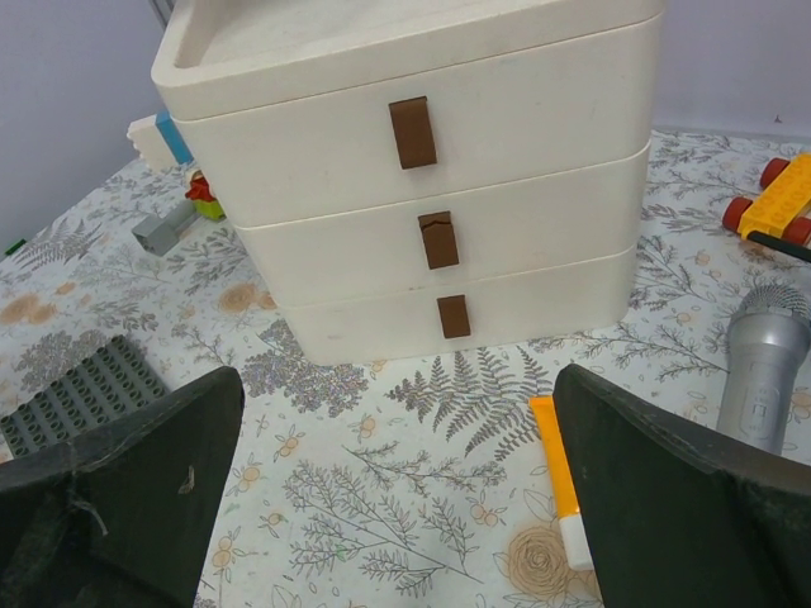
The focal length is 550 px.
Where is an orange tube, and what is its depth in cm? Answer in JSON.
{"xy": [554, 473], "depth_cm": 34.7}
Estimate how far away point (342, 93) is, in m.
0.283
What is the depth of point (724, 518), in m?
0.071
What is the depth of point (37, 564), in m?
0.066
